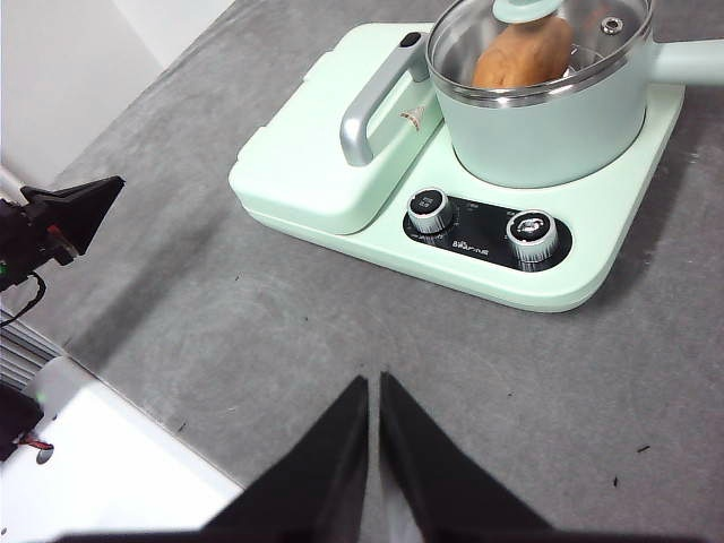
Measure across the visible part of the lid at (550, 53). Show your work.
True span ≈ 13.9 cm
Edges: (427, 53), (626, 53)
Span in the image = 626 - 427 = 199 px
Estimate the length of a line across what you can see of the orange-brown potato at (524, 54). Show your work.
True span ≈ 6.7 cm
Edges: (477, 66), (571, 43)
Span in the image = sqrt((571 - 477)^2 + (66 - 43)^2) = 97 px
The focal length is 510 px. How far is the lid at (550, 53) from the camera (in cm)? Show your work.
Depth = focal length * true span / span in the image = 510 * 13.9 / 199 = 35.6 cm
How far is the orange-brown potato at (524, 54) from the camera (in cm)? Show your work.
Depth = focal length * true span / span in the image = 510 * 6.7 / 97 = 35.2 cm
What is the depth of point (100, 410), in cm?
49.7
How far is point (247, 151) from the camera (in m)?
0.508
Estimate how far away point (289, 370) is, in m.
0.444
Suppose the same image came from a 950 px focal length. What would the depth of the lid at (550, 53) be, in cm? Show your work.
Depth = focal length * true span / span in the image = 950 * 13.9 / 199 = 66.4 cm
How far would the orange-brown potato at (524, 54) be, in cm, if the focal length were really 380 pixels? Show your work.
Depth = focal length * true span / span in the image = 380 * 6.7 / 97 = 26.2 cm
